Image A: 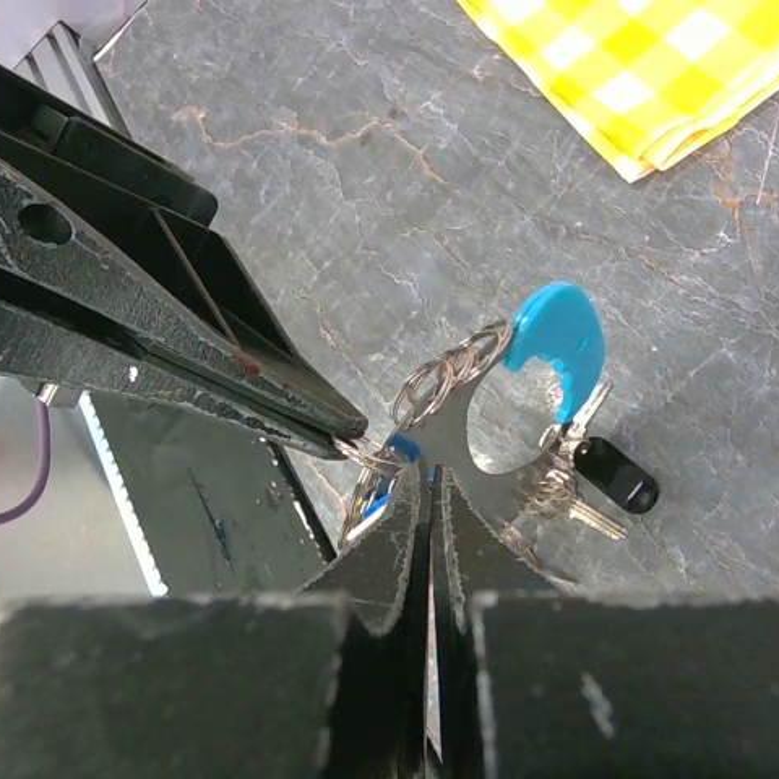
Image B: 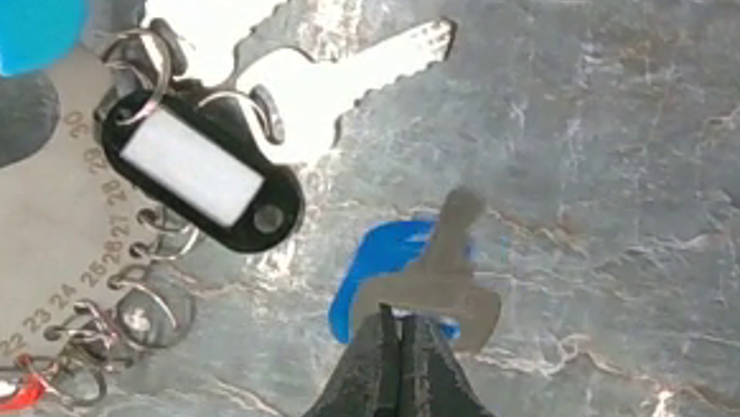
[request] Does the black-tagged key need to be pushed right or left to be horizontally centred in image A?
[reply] Left
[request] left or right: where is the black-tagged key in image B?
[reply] Left
